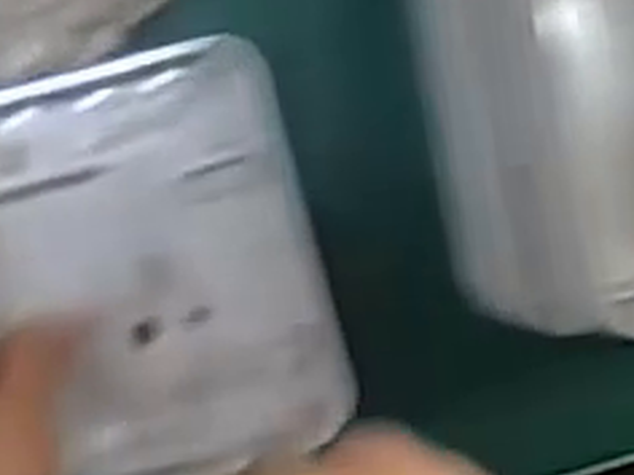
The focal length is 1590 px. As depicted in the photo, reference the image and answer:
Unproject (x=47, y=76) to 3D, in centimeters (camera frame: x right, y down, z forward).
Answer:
(-8.2, -4.9, 48.2)

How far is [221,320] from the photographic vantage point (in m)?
0.512

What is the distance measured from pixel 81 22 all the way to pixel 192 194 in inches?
2.53

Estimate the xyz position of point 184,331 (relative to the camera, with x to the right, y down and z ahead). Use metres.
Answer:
(-0.042, 0.030, 0.509)

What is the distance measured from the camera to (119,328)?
0.500 metres

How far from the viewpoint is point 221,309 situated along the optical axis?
1.679 ft

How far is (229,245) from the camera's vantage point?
51.0 centimetres

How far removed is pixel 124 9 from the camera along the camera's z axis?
1.615 ft

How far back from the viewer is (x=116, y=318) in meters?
0.501

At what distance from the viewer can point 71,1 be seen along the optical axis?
48.1 cm

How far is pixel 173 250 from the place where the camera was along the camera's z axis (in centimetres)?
50.7

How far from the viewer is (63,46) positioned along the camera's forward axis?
489 millimetres

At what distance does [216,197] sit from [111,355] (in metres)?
0.060

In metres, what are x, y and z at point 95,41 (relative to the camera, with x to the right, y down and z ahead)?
(-0.069, -0.061, 0.495)
